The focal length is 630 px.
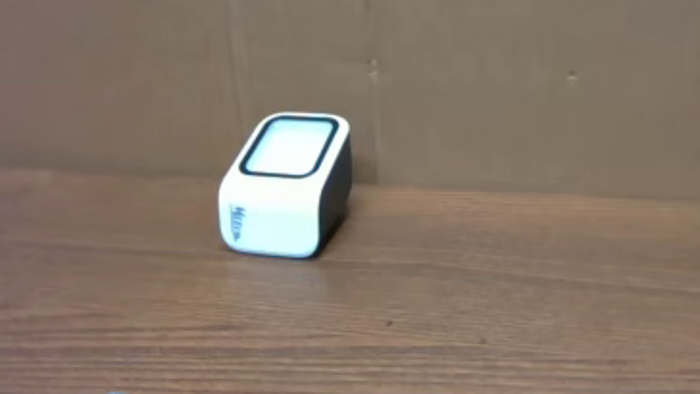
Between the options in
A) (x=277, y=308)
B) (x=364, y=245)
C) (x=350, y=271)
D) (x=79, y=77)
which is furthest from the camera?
(x=79, y=77)

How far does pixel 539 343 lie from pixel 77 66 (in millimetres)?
585

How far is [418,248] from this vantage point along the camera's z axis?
52.6 cm

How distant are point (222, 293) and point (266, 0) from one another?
29.8 centimetres

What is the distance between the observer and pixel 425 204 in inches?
23.86

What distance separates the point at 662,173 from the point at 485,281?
0.751 ft

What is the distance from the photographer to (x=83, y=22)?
2.312 feet

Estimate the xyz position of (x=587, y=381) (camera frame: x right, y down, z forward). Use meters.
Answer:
(0.143, 0.111, 0.357)

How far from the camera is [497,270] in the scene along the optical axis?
19.08 inches

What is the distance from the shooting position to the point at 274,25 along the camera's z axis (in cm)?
63.4

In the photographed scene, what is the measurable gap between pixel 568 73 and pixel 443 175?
0.160 meters

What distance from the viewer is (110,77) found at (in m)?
0.719

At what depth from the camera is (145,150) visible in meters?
0.740

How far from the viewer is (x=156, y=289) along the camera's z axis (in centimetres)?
50.7

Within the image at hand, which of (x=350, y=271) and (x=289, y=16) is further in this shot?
(x=289, y=16)

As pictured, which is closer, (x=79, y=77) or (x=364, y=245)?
(x=364, y=245)

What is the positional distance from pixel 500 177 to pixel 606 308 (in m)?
0.218

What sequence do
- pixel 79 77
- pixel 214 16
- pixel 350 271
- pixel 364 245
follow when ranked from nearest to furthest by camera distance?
pixel 350 271, pixel 364 245, pixel 214 16, pixel 79 77

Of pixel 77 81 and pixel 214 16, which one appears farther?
pixel 77 81

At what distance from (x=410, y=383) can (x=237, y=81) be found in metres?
0.404

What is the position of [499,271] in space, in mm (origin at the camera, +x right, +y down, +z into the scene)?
(118, 59, 481)

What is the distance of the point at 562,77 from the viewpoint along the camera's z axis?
0.558 m

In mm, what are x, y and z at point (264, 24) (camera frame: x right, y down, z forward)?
(-82, -172, 637)
